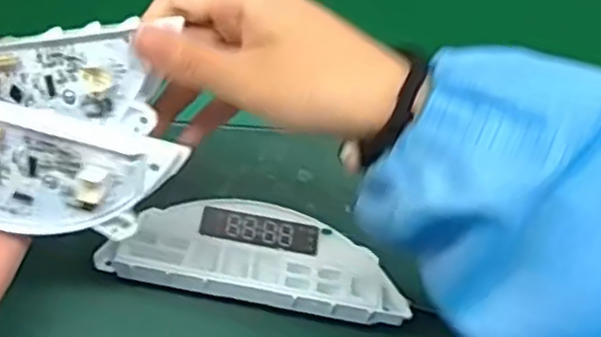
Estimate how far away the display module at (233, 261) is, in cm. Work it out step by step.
Opposite edges: (95, 253), (411, 312)
Real size ≈ 20.1 cm
Apparent size = sqrt((411 - 95)^2 + (312 - 253)^2) = 321 px
Focal length ≈ 720 px
Depth = focal length * real size / apparent size = 720 * 20.1 / 321 = 45.1 cm
